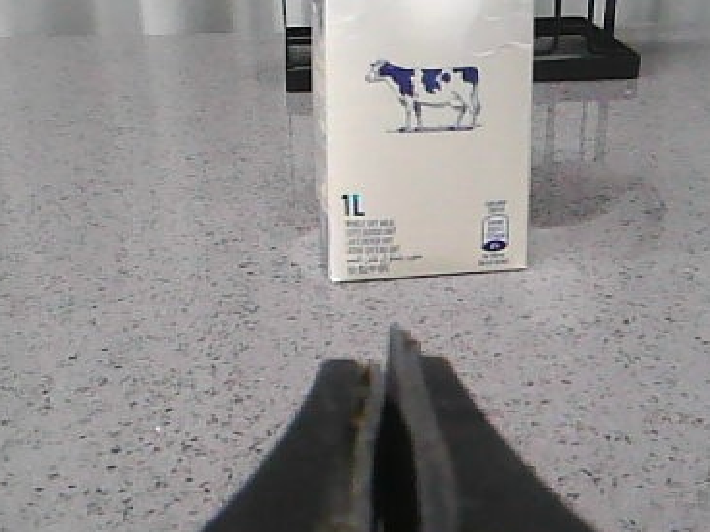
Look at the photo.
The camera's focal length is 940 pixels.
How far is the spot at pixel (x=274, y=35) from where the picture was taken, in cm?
~75.7 centimetres

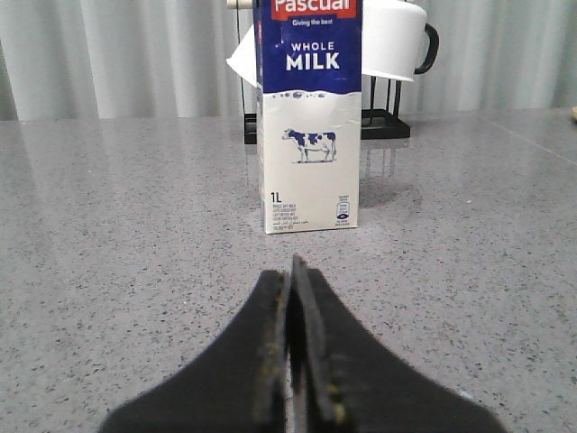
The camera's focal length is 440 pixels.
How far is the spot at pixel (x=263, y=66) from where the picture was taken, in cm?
~29.8 centimetres

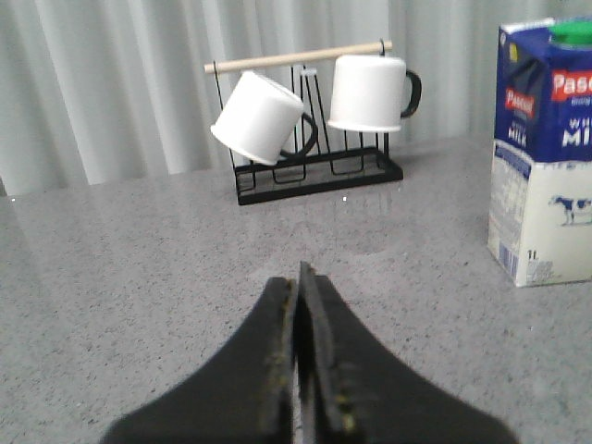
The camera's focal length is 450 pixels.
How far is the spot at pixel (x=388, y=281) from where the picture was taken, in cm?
~40.7 centimetres

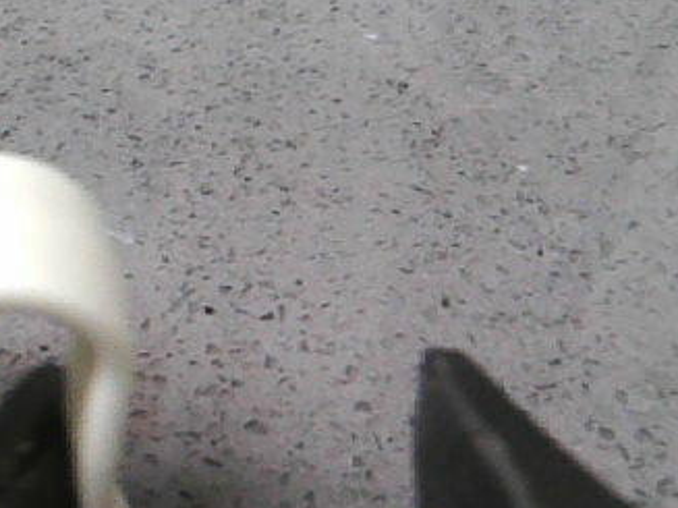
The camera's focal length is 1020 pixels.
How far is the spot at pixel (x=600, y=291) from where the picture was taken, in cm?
~20.5 centimetres

